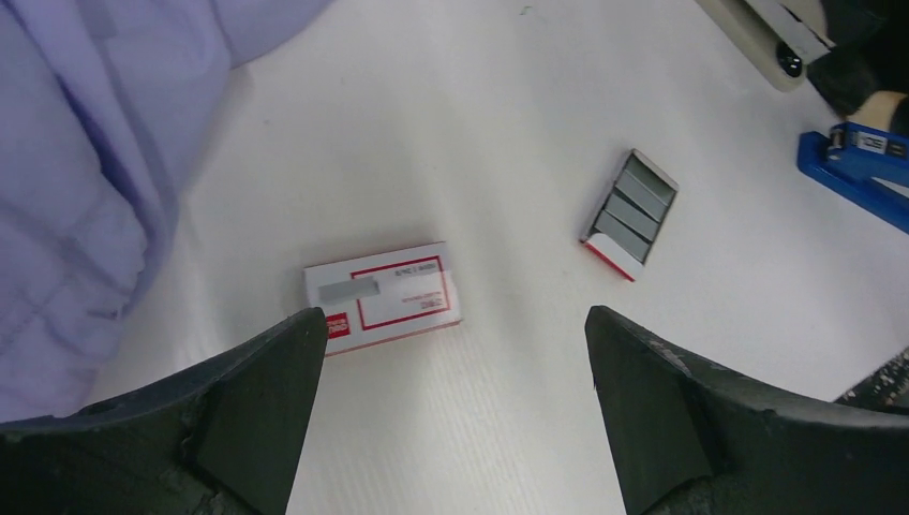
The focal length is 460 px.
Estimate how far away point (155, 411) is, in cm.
7.0
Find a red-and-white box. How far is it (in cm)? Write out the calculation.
Position in the image: (383, 294)
Edge pixels: (373, 255), (391, 339)
Size in the image = sqrt((391 - 373)^2 + (339 - 255)^2) = 86 px
True size ≈ 4.0 cm
Depth = focal length * true size / size in the image = 460 * 4.0 / 86 = 21.4 cm
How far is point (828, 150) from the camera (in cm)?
32.6
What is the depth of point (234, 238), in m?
0.205
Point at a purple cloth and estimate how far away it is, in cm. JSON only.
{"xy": [115, 64], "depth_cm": 15.2}
